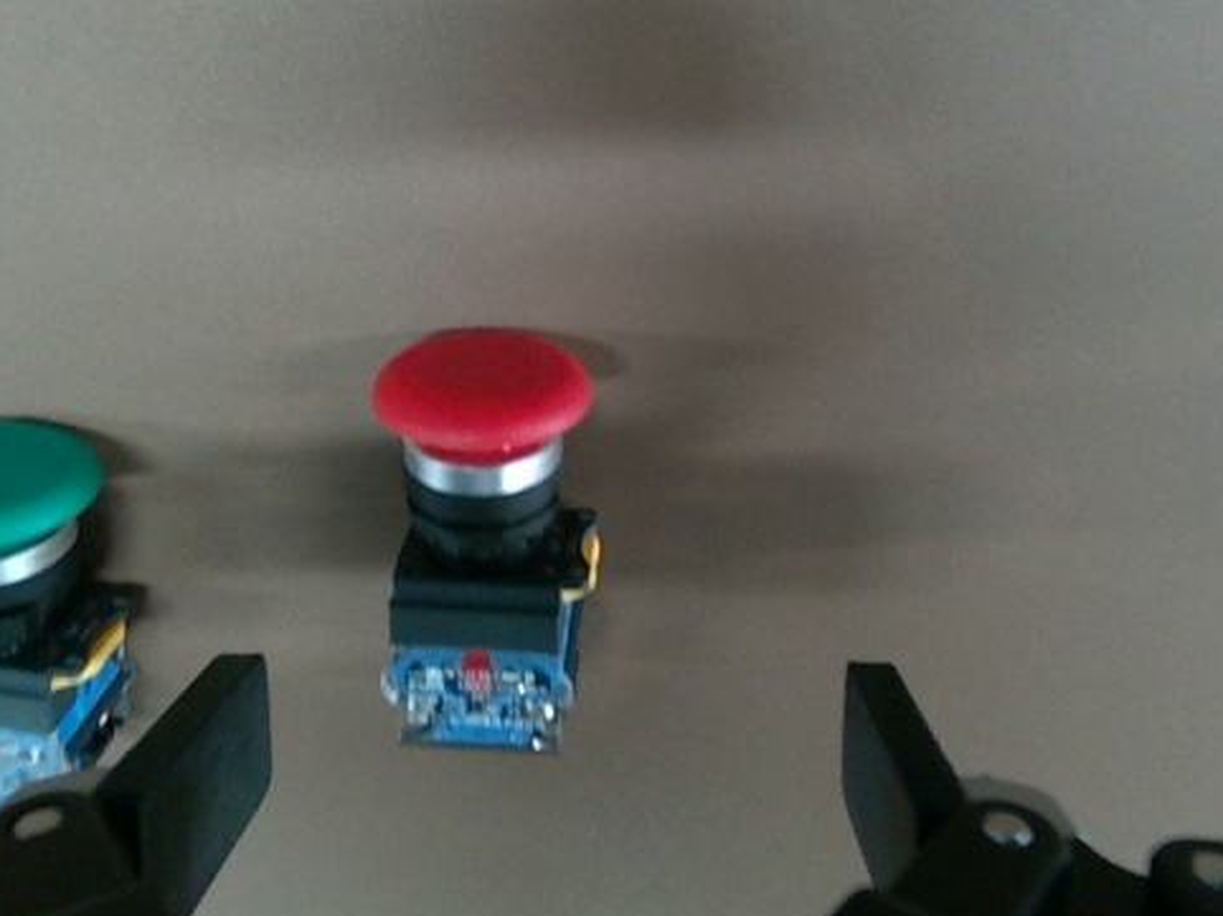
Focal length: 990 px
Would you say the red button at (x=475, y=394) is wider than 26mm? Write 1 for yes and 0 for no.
1
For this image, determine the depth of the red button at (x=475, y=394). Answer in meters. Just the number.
0.171
